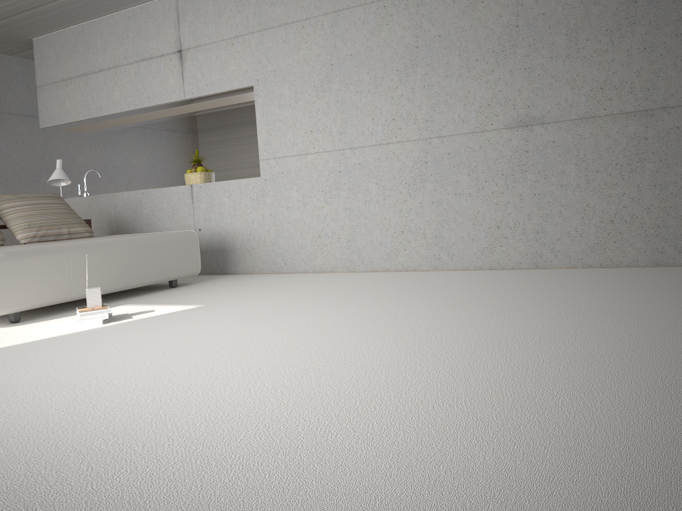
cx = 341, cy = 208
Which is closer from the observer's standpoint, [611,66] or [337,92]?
[611,66]

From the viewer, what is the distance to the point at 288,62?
19.4ft

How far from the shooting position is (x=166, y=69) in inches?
262

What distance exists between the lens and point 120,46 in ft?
22.9

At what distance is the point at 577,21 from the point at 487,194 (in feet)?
5.05

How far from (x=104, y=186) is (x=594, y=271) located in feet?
25.7

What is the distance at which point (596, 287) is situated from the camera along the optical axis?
12.3 feet

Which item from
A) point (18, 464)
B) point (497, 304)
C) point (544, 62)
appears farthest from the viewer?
point (544, 62)

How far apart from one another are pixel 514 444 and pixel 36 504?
117cm

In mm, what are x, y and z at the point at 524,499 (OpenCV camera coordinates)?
(385, 611, 1236)

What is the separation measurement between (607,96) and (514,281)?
1.63m

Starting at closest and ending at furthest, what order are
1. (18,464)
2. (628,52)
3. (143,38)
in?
(18,464) < (628,52) < (143,38)

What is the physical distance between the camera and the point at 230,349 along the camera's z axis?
2817 millimetres

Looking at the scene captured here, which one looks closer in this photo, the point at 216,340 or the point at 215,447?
the point at 215,447

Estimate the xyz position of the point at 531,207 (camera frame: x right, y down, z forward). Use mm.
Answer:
(1570, -10, 4862)

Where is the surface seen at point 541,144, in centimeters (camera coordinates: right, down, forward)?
(163, -52, 481)

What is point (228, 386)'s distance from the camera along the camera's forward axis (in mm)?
2218

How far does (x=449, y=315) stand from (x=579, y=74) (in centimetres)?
252

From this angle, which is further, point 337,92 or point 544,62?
point 337,92

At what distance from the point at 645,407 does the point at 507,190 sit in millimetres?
3382

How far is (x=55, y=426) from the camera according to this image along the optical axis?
1.92 metres

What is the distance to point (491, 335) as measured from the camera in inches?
106

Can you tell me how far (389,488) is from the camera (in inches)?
52.3
